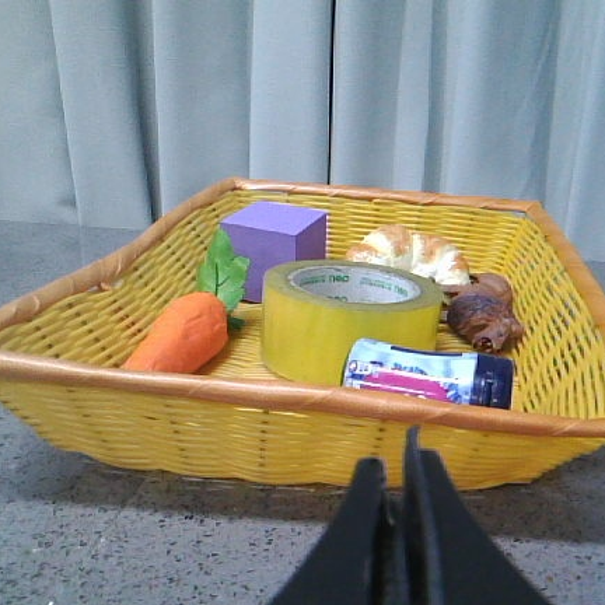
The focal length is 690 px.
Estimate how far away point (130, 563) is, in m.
0.261
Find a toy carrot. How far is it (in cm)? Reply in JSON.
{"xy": [182, 331], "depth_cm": 38.8}
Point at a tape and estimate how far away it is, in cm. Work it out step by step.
Location: (349, 320)
Edges: (262, 316), (437, 331)
Size in pixels = sqrt((437 - 262)^2 + (331 - 316)^2) = 176 px
Physical size ≈ 10.3 cm
Depth = focal length * physical size / size in pixels = 690 * 10.3 / 176 = 40.4 cm
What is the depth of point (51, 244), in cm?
70.0
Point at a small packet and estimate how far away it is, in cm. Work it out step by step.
Location: (429, 378)
Edges: (346, 363), (511, 383)
Size in pixels = sqrt((511 - 346)^2 + (383 - 363)^2) = 166 px
Physical size ≈ 7.7 cm
Depth = focal length * physical size / size in pixels = 690 * 7.7 / 166 = 32.0 cm
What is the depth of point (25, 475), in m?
0.313
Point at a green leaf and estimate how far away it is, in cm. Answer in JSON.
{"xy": [224, 270], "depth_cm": 46.2}
